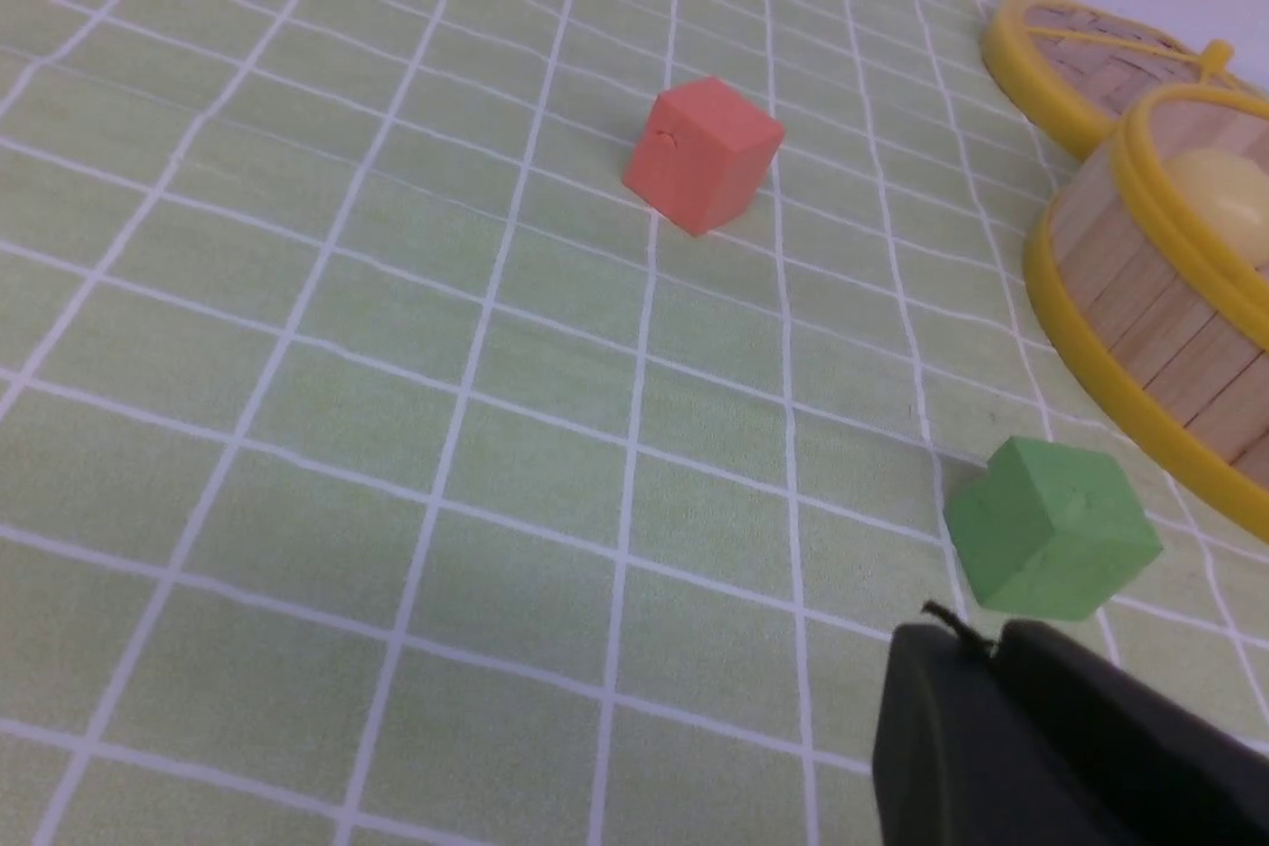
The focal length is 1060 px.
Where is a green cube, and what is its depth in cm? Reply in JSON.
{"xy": [1052, 530], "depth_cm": 27.0}
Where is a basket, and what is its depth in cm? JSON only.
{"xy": [1176, 324], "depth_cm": 35.5}
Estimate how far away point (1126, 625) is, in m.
0.304
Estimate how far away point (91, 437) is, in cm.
23.5
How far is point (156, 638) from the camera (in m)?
0.209
